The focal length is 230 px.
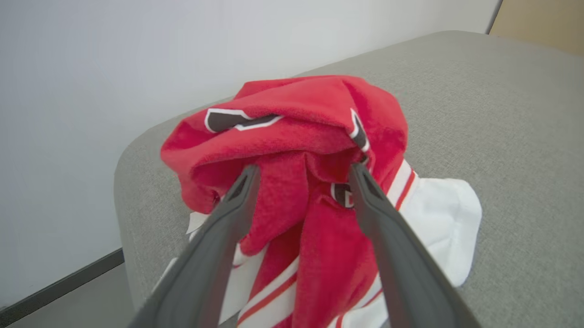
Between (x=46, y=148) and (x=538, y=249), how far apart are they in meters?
0.620

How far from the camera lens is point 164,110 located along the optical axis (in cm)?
41.8

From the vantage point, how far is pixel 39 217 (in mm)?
406

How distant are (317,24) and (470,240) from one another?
0.497m

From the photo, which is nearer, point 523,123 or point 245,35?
point 523,123

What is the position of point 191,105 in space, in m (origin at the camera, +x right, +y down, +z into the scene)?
(-0.196, -0.111, 0.442)

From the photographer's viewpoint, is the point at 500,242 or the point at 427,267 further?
the point at 500,242

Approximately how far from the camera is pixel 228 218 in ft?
0.253

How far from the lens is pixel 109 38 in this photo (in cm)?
30.8

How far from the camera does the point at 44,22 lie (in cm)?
25.7

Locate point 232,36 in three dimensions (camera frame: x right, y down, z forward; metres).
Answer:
(-0.108, -0.227, 0.406)

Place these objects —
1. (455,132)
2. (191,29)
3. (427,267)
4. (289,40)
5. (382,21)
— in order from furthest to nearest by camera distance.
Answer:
(382,21) → (289,40) → (191,29) → (455,132) → (427,267)

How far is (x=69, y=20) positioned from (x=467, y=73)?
58.5 cm

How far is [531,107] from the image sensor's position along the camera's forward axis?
0.974ft

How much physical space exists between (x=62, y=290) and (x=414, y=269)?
0.731 m

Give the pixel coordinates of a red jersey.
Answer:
(296, 136)

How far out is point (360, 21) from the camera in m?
0.554

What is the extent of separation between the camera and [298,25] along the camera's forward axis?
0.467m
